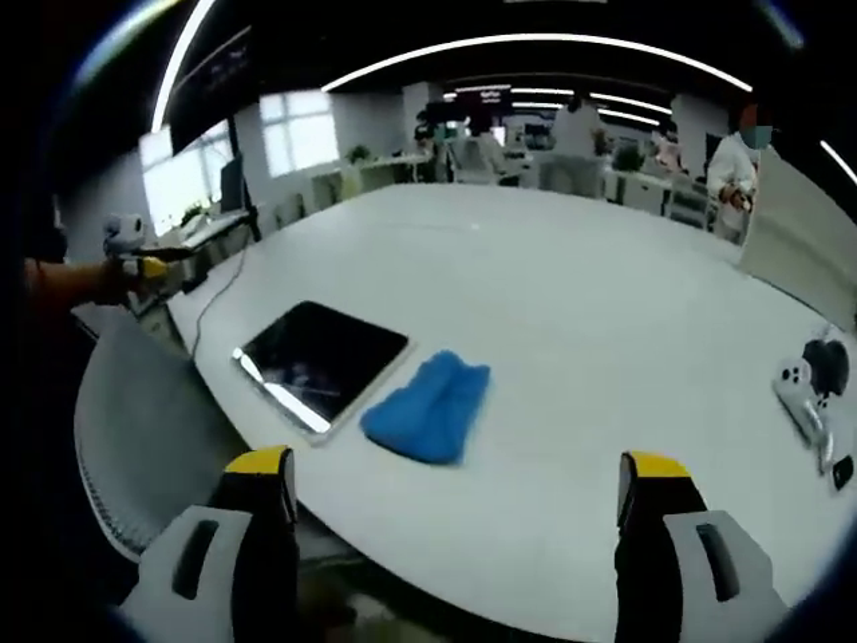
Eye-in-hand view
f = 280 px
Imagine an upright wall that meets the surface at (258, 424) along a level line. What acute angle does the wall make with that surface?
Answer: About 90 degrees
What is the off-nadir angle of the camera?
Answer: About 54 degrees
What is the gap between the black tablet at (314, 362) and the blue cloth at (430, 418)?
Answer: About 3.2 cm
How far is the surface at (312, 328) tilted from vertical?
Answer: About 90 degrees
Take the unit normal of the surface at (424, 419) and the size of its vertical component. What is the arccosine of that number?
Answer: About 10 degrees
